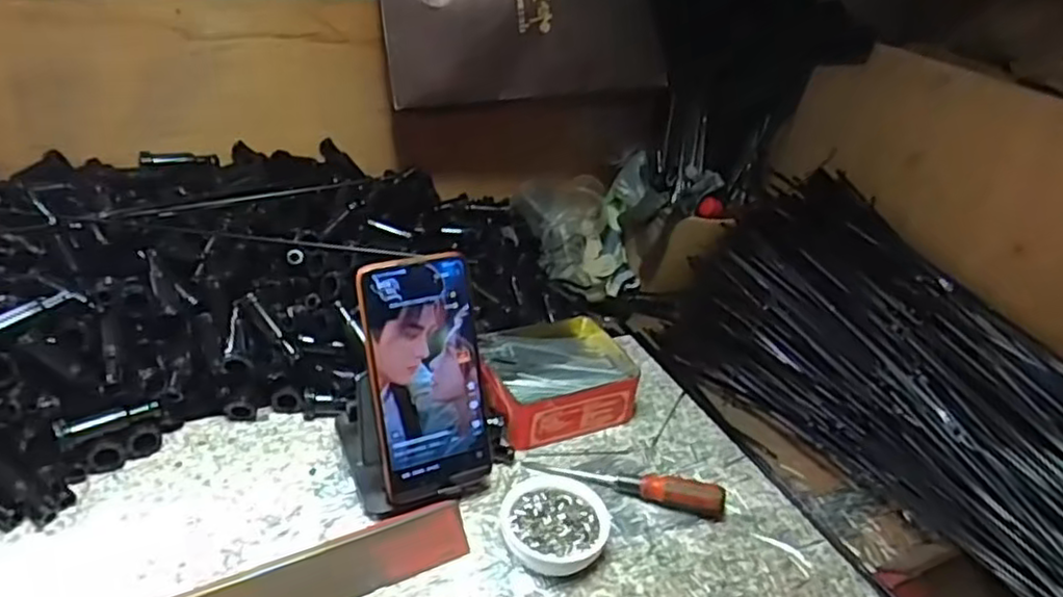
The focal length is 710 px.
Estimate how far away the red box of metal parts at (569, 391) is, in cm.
62.3
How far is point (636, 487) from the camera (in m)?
0.527
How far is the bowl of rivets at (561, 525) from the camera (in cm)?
49.5
